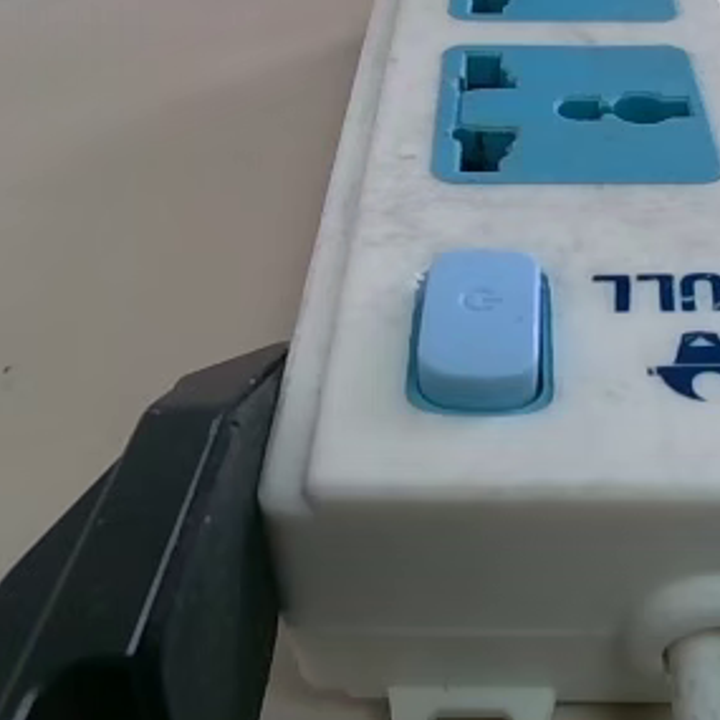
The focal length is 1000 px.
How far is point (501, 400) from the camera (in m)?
0.08
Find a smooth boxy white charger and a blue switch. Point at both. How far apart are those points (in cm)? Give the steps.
Smooth boxy white charger: pixel (597, 450), depth ≈ 7.9 cm
Blue switch: pixel (478, 319), depth ≈ 8.5 cm
Gap in the image plane ≈ 1.4 cm
Depth gap = 8.5 − 7.9 = 0.6 cm
Total distance = √(gap in the image plane² + depth gap²) = √(1.4² + 0.6²) = 1.5 cm
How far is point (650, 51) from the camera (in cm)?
12.5
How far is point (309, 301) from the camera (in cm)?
9.4
